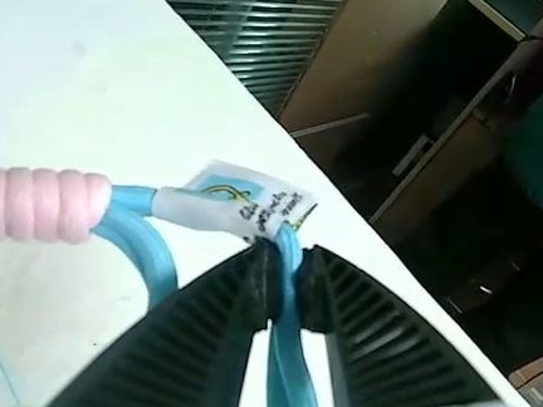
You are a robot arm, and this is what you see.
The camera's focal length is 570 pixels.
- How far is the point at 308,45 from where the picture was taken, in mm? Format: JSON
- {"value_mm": 1351}
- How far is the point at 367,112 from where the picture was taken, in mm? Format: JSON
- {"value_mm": 1877}
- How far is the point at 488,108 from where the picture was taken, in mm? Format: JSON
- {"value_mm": 1276}
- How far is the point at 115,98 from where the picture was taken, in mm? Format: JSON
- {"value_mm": 476}
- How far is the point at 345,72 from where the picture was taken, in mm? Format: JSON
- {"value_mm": 1554}
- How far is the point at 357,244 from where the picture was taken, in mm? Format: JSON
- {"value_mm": 498}
